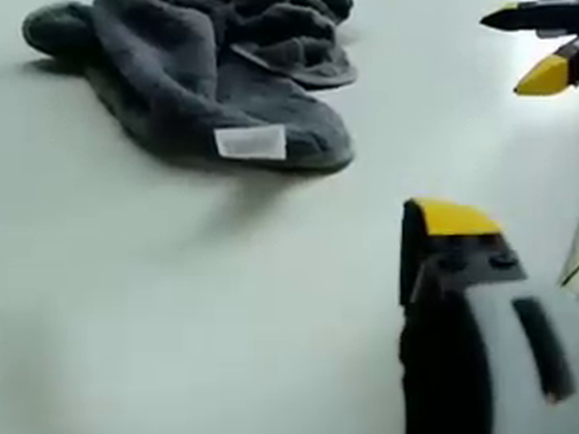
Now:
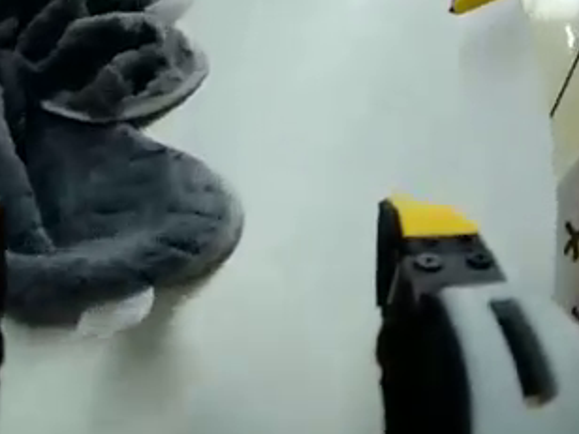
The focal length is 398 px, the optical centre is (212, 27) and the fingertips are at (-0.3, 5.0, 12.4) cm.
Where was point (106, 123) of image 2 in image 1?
[278, 72]
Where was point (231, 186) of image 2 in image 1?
[350, 140]
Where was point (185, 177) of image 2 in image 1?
[324, 118]
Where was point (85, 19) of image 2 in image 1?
[288, 5]
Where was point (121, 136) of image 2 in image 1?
[285, 84]
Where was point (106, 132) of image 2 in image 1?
[274, 78]
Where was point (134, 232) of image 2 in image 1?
[281, 127]
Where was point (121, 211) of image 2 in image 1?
[272, 118]
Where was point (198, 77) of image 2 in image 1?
[348, 79]
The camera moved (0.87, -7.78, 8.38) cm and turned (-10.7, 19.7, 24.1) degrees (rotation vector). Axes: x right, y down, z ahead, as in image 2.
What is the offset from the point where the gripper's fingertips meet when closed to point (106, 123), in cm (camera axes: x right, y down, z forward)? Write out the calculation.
Match in image 1: (278, 72)
Lens distortion: small
Without the rotation = (278, 72) rotated by (10.7, -19.7, -24.1) degrees = (140, -3)
Parallax in y = -3 - 123 = -126 px
Pixels from centre = -3 - 27 = -30 px
Depth = (focal length · move down - pixels from centre · move ahead) / parallax = (398 · (-7.78) - (-30) · 8.38) / (-126) = (-3096.44 - (-251.4)) / (-126) = -2845.04 / (-126) = 22.6 cm
Right of the camera ≈ -6.3 cm
Down from the camera ≈ 5.7 cm
From the fingertips = (right, down, depth) - fingertips = (-6.3, 5.7, 22.6) - (-0.3, 5.0, 12.4) = (-6.0, 0.7, 10.2) cm
Between the fingers? no
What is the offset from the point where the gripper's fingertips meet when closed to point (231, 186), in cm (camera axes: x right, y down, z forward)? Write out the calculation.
Match in image 1: (350, 140)
Lens distortion: large, but it has little effect on this depth
Without the rotation = (350, 140) rotated by (10.7, -19.7, -24.1) degrees = (226, 27)
Parallax in y = 27 - 186 = -159 px
Pixels from centre = 27 - 27 = 0 px
Depth = (focal length · move down - pixels from centre · move ahead) / parallax = (398 · (-7.78) - 0 · 8.38) / (-159) = (-3096.44 - 0) / (-159) = -3096.44 / (-159) = 19.5 cm
Right of the camera ≈ 1.0 cm
Down from the camera ≈ 8.3 cm
From the fingertips = (right, down, depth) - fingertips = (1.0, 8.3, 19.5) - (-0.3, 5.0, 12.4) = (1.3, 3.3, 7.1) cm
Between the fingers? no
